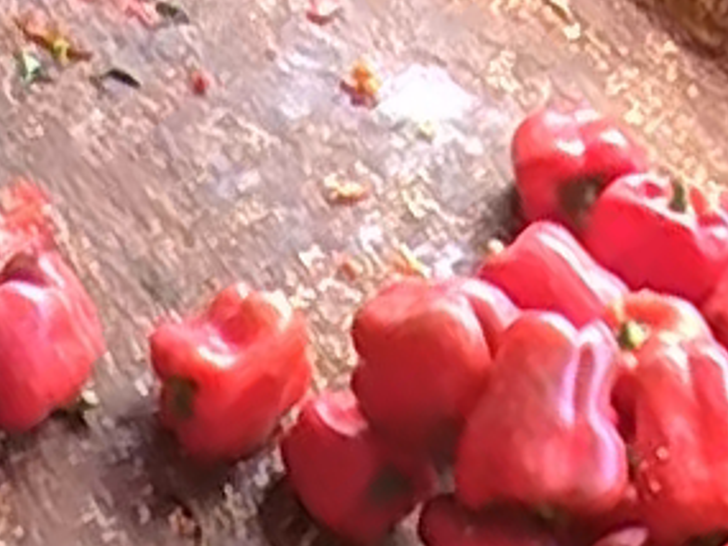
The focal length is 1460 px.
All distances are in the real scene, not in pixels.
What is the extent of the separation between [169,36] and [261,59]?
85 mm

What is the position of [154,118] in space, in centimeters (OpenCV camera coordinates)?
(-16.5, -12.2, 114.5)

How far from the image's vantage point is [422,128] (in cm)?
117.0

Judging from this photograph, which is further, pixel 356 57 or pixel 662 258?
pixel 356 57

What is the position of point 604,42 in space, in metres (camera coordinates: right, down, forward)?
(0.214, -0.206, 1.312)

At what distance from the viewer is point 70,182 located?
107.8 cm

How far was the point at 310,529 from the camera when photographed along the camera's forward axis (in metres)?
0.864

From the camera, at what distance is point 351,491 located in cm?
84.2

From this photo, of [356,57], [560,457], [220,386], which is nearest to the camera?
[560,457]

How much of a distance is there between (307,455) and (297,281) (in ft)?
0.595

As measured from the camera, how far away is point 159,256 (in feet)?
3.371

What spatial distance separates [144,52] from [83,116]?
0.100m

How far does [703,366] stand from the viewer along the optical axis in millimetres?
786

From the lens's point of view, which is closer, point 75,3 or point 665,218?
point 665,218

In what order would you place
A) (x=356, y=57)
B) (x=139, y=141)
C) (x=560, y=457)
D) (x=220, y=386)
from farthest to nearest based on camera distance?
(x=356, y=57) > (x=139, y=141) > (x=220, y=386) > (x=560, y=457)

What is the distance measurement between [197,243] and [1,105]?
0.751 feet

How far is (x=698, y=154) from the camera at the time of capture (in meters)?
1.199

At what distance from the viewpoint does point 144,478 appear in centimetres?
86.9

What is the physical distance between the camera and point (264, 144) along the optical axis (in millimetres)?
1140

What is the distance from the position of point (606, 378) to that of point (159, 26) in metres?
0.627

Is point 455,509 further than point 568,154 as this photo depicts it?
No

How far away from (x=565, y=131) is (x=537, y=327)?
30.8 cm

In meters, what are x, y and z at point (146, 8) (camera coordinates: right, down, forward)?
(-0.190, -0.231, 1.271)
